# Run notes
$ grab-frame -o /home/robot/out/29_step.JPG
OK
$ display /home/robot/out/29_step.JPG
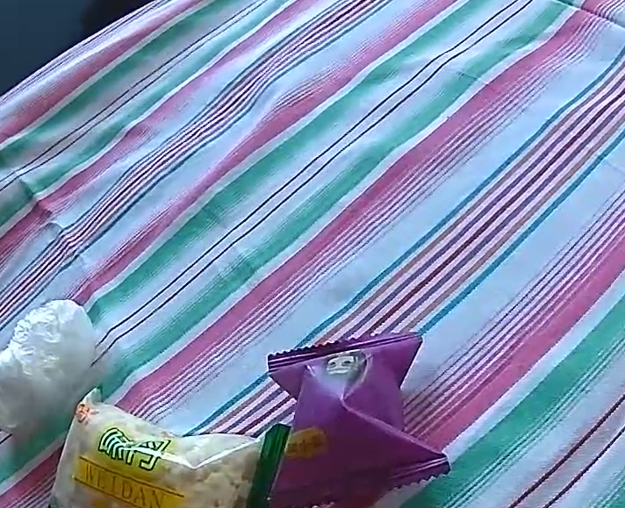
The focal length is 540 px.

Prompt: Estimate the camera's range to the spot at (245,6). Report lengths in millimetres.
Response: About 392 mm

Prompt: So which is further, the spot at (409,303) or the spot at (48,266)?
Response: The spot at (48,266)

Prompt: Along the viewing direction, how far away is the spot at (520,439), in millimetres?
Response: About 163 mm

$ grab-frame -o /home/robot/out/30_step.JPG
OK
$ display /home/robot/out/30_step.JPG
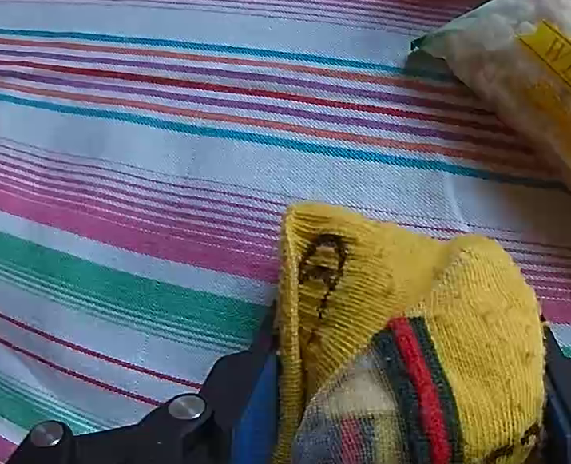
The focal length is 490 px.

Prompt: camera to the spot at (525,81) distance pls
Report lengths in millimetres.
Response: About 116 mm

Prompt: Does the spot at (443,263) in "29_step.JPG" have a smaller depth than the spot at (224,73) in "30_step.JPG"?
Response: No

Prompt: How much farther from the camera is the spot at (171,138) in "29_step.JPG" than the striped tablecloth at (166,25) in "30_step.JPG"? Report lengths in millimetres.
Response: 170 mm

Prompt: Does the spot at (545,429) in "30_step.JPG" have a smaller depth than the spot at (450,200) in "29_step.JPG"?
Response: Yes

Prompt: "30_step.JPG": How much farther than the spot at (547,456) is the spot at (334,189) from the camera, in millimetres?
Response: About 61 mm

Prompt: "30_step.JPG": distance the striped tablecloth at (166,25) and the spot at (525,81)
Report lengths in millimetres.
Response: About 121 mm

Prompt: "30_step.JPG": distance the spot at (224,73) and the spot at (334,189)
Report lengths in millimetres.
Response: About 53 mm

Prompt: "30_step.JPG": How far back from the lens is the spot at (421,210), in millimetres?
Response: About 129 mm

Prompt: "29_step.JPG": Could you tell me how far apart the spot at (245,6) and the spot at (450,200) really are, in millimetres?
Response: About 255 mm

